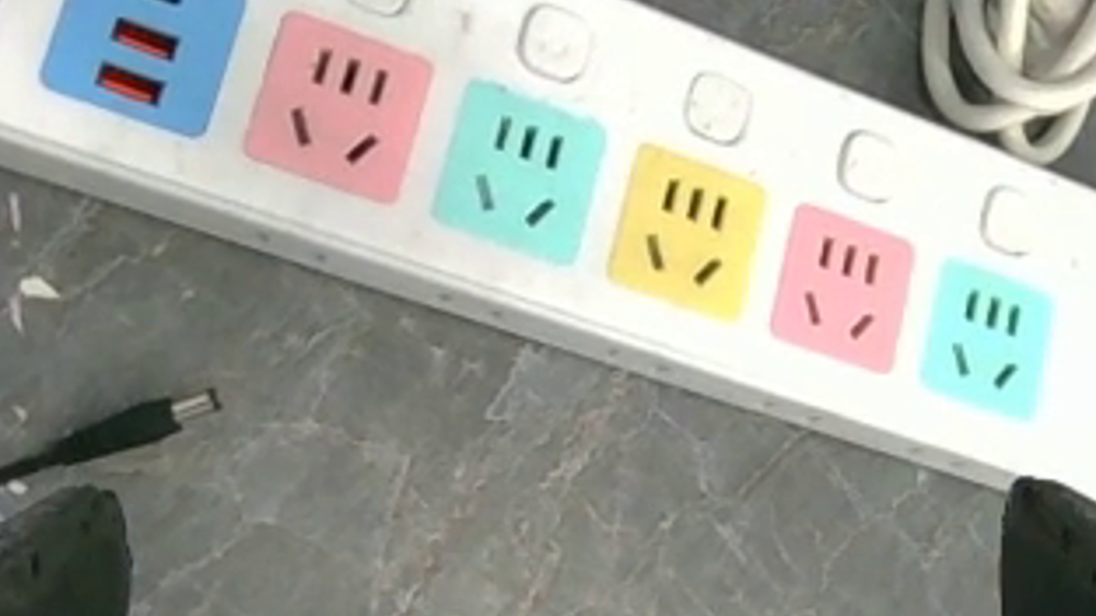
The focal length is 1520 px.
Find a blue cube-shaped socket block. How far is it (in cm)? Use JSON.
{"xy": [145, 12], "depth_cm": 30.8}
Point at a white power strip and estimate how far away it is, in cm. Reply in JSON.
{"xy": [271, 61], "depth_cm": 31.6}
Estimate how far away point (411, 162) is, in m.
0.324
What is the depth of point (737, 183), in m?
0.352
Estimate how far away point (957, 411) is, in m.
0.367
